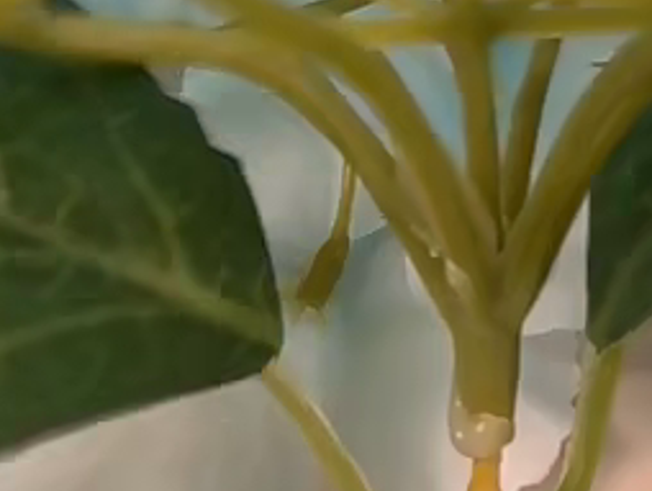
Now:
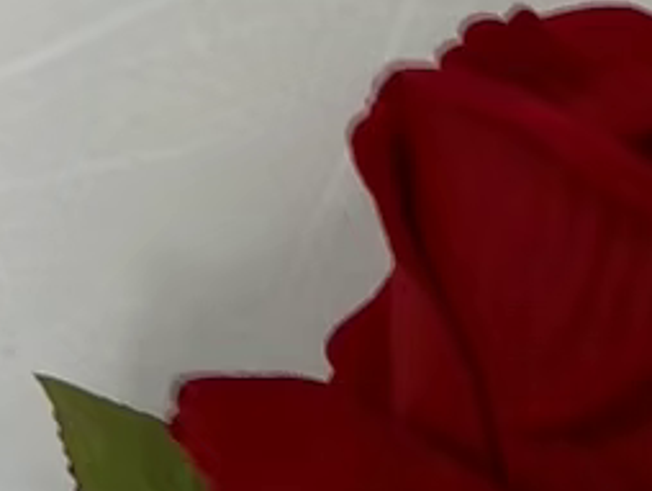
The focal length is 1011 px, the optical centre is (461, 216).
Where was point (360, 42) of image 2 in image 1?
out of view
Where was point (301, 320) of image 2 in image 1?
out of view
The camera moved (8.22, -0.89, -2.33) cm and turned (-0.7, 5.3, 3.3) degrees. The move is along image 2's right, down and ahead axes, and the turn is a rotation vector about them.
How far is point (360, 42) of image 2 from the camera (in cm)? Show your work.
In image 1: out of view, so can't triangulate
Estimated depth ~ 13.8 cm
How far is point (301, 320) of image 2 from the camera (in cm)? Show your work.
In image 1: out of view, so can't triangulate
Estimated depth ~ 13.6 cm
